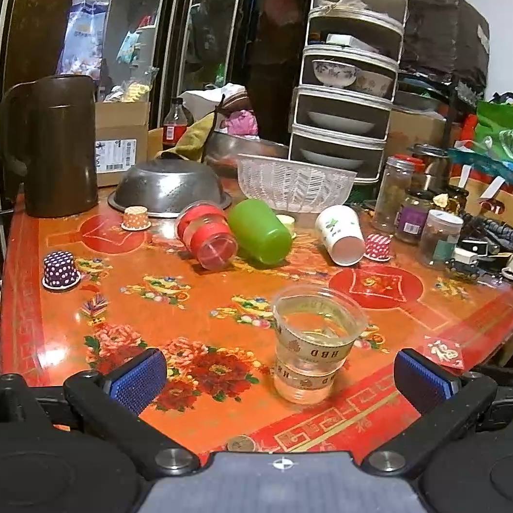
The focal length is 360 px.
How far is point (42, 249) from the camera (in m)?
0.456
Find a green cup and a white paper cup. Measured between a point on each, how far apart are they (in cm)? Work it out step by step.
Green cup: pixel (260, 231), depth ≈ 47.7 cm
White paper cup: pixel (340, 233), depth ≈ 51.3 cm
Gap in the image plane ≈ 11.3 cm
Depth gap = 51.3 − 47.7 = 3.6 cm
Distance = √(gap in the image plane² + depth gap²) = √(11.3² + 3.6²) = 11.9 cm
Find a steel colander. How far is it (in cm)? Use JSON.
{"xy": [167, 188], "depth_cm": 63.4}
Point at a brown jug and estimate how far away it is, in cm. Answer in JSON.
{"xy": [53, 144], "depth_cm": 52.0}
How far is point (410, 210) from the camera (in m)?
0.639
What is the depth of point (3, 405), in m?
0.073
